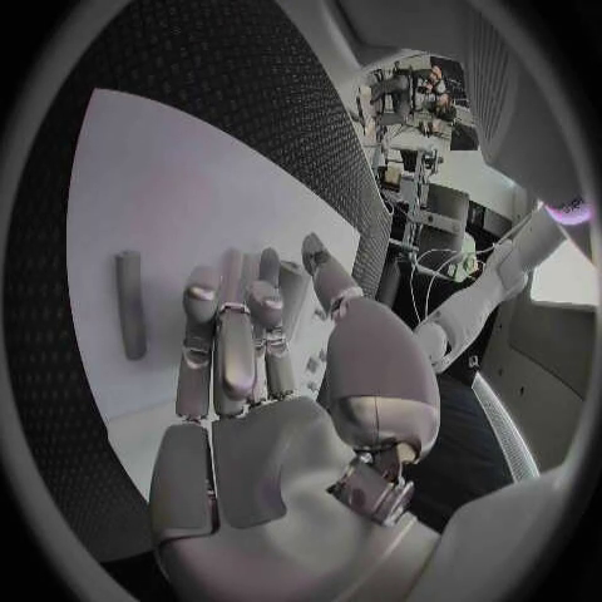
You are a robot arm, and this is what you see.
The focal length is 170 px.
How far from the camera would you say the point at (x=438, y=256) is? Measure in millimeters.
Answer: Approximately 967 mm
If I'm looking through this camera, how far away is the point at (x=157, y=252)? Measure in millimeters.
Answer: Approximately 81 mm
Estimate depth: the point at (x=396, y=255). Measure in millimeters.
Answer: Approximately 1246 mm
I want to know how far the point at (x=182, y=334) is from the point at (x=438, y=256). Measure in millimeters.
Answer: Approximately 1443 mm
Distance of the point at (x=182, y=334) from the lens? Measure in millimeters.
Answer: Approximately 110 mm
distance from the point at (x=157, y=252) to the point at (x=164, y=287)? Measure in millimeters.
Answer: Approximately 19 mm
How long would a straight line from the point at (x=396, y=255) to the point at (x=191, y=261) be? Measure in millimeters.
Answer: Approximately 1488 mm
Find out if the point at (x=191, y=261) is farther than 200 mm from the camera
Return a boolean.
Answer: False
